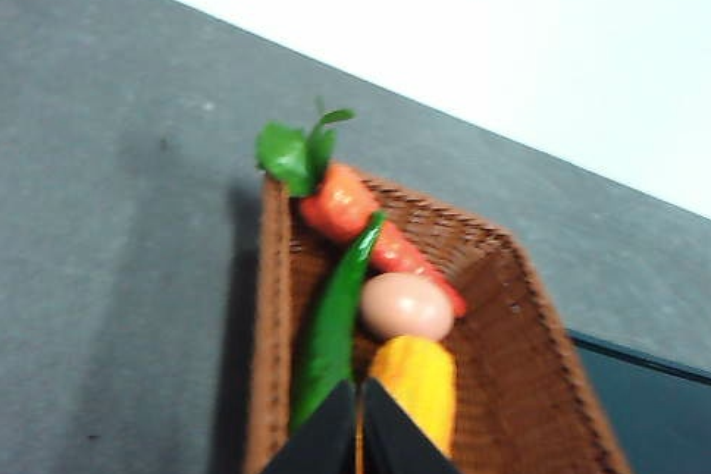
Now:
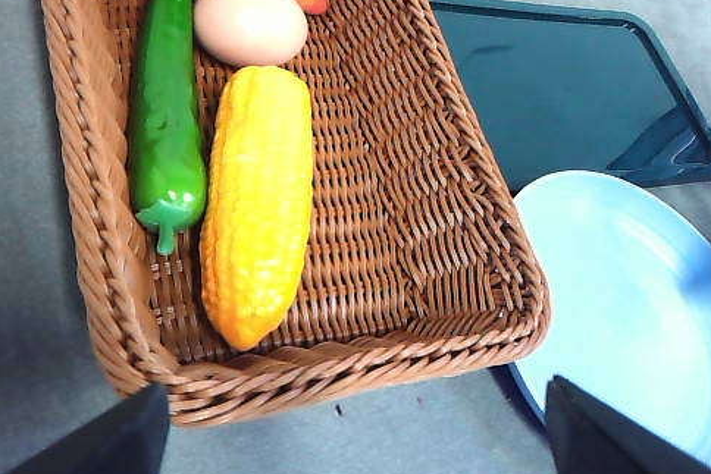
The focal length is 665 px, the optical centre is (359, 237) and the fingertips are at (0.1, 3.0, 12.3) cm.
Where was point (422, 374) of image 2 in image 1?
out of view
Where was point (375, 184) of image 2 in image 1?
out of view
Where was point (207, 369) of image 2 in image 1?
out of view
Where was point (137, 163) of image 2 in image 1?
[298, 394]
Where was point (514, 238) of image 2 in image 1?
out of view
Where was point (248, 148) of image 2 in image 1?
[400, 398]
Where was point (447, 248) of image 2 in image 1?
out of view
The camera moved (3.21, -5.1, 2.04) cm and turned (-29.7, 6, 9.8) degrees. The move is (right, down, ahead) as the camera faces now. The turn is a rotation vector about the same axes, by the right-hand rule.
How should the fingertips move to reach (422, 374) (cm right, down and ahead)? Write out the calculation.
In image 1: out of view, so can't triangulate
Estimated depth ≈ 26.0 cm
Right of the camera = (x - centre x) × depth / focal length = (422 - 359) × 26.0 / 665 = 2.5 cm
Down from the camera = (y - centre y) × depth / focal length = (374 - 237) × 26.0 / 665 = 5.4 cm
From the fingertips = (right, down, depth) - fingertips = (2.5, 5.4, 26.0) - (0.1, 3.0, 12.3) = (2.4, 2.4, 13.7) cm
Would closing now pinch that exact spot? no
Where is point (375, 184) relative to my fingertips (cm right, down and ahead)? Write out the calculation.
In image 1: out of view, so can't triangulate
Estimated depth ≈ 36.8 cm
Right of the camera = (x - centre x) × depth / focal length = (375 - 359) × 36.8 / 665 = 0.9 cm
Down from the camera = (y - centre y) × depth / focal length = (184 - 237) × 36.8 / 665 = -2.9 cm
From the fingertips = (right, down, depth) - fingertips = (0.9, -2.9, 36.8) - (0.1, 3.0, 12.3) = (0.8, -5.9, 24.5) cm
Would closing now pinch that exact spot? no
